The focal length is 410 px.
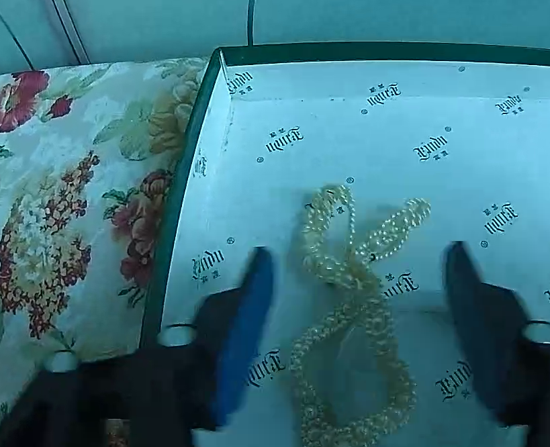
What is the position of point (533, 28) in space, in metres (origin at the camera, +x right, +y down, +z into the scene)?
(0.179, -0.134, 0.222)

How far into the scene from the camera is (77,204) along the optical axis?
0.198 meters

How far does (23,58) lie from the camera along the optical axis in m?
0.311

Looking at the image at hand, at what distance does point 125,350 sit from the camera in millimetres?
158

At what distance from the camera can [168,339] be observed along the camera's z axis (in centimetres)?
8.7

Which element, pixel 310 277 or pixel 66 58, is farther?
pixel 66 58

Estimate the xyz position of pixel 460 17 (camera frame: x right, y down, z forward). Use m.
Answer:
(0.122, -0.137, 0.231)

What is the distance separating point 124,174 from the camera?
0.668ft

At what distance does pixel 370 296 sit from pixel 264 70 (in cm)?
12.3

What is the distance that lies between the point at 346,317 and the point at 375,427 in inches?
1.65

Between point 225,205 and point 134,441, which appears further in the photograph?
point 225,205

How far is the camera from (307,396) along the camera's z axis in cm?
13.6

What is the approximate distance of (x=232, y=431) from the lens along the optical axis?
0.136m

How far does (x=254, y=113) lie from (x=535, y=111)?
0.155 m

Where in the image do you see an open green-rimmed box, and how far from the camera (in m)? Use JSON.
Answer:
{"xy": [181, 188], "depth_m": 0.157}

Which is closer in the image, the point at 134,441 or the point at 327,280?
the point at 134,441

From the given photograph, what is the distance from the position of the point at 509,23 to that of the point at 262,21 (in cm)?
17.5

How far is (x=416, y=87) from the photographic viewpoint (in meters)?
0.197

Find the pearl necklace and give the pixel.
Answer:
(349, 322)
